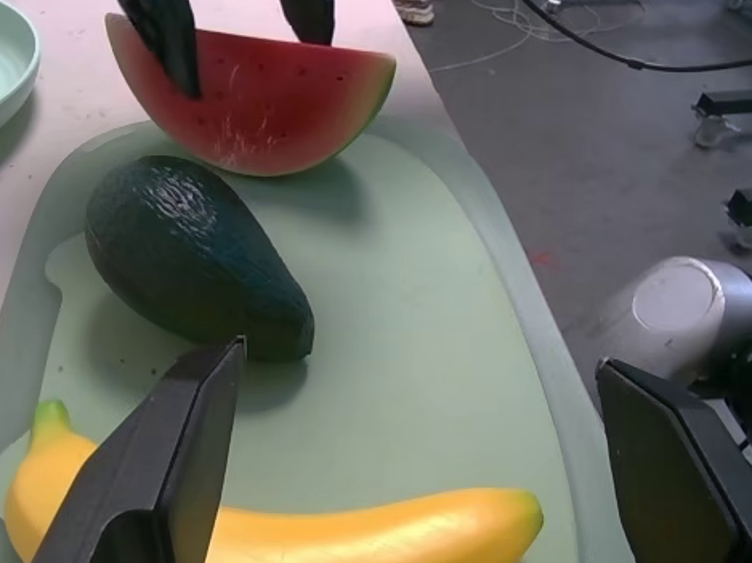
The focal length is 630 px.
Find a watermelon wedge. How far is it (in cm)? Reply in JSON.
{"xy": [281, 105], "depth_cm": 28.0}
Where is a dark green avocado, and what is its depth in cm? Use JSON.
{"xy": [178, 244], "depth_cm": 21.3}
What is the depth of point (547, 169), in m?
1.74
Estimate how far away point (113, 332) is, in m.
0.24
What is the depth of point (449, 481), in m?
0.21
